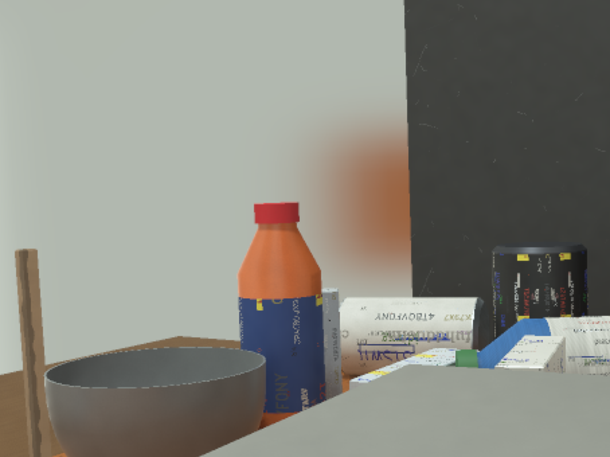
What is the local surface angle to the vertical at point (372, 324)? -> roughly 27 degrees
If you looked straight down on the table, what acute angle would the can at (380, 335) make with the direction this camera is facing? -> roughly 70 degrees
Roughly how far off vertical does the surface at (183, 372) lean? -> roughly 5 degrees
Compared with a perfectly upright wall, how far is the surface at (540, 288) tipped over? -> roughly 0 degrees
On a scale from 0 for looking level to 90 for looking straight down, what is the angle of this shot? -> roughly 3 degrees
